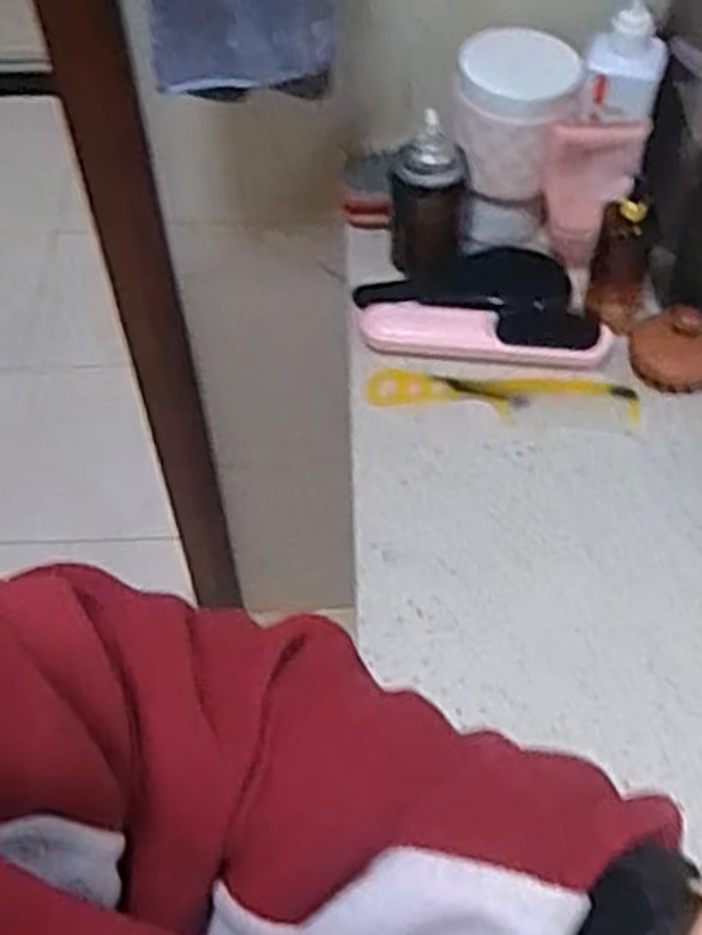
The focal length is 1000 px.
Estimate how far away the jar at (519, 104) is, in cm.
82.5
